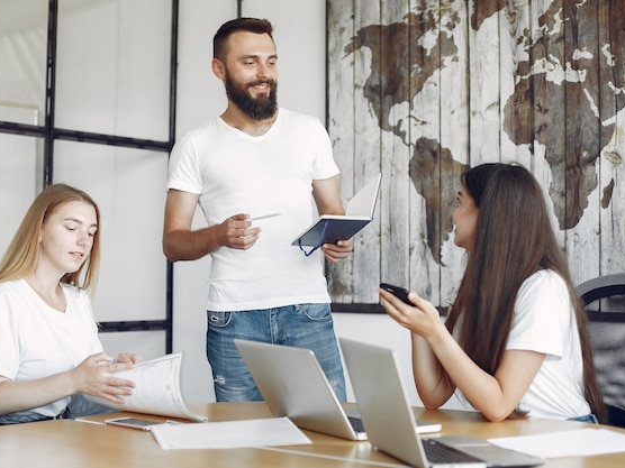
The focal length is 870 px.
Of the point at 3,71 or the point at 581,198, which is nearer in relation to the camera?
the point at 581,198

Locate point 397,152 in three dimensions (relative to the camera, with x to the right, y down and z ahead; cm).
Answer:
(35, -34, 360)

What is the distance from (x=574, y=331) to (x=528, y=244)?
21 centimetres

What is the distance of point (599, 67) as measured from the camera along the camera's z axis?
3.05 meters

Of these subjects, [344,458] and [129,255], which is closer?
[344,458]

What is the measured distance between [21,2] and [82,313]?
2.04m

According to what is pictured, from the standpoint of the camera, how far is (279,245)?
263 cm

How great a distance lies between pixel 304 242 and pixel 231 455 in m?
1.11

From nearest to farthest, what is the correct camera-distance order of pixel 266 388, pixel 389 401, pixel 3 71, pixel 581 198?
1. pixel 389 401
2. pixel 266 388
3. pixel 581 198
4. pixel 3 71

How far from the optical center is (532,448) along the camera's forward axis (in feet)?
4.69

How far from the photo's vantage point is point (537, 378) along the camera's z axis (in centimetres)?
185

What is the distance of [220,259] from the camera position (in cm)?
262

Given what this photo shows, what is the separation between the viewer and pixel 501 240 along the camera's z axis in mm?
1911

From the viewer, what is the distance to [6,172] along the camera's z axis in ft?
12.3

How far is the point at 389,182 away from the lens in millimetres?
3627

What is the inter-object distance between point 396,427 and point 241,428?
1.51 ft

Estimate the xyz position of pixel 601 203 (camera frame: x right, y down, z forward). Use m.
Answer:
(1.01, -0.11, 3.03)

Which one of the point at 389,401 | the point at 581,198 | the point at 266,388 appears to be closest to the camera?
the point at 389,401

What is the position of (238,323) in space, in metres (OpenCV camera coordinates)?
(-0.22, 0.26, 2.53)

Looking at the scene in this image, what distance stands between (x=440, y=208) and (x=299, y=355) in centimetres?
206

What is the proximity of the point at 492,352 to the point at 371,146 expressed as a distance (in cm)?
195

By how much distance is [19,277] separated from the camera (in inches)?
83.9

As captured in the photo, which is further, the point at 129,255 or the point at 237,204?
the point at 129,255
